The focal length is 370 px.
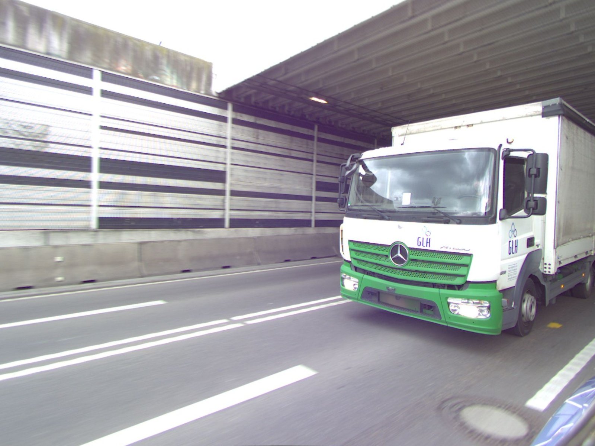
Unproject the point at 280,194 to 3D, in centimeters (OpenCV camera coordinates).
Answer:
(-63, -100, 1359)

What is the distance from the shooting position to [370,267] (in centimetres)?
547

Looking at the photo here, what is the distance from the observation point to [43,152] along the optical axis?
28.1 ft

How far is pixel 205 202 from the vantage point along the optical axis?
37.9 ft

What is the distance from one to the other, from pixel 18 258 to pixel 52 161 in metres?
2.61

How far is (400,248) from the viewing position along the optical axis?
4995 millimetres

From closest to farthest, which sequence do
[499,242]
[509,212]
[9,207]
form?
[499,242], [509,212], [9,207]

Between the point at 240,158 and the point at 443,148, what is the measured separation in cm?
855

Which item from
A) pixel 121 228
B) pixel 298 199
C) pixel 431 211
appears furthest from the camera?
pixel 298 199

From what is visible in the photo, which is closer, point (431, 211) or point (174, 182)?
point (431, 211)

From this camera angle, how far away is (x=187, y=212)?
11.2m

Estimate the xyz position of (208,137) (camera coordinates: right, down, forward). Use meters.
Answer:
(-2.81, -2.60, 11.51)

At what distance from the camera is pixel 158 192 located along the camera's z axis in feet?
34.5

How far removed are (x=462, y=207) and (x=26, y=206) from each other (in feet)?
30.1

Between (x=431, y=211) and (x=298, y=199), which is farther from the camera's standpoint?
(x=298, y=199)

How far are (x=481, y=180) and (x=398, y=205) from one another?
1.20 meters

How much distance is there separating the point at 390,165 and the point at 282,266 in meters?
5.29

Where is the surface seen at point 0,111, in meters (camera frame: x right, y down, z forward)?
(-6.66, -2.40, 7.97)

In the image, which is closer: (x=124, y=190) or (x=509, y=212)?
(x=509, y=212)

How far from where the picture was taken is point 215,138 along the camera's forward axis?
11639 millimetres

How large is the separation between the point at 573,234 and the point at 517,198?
1.29 meters

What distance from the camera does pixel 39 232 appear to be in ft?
28.1

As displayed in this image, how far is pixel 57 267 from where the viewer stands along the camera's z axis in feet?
25.2
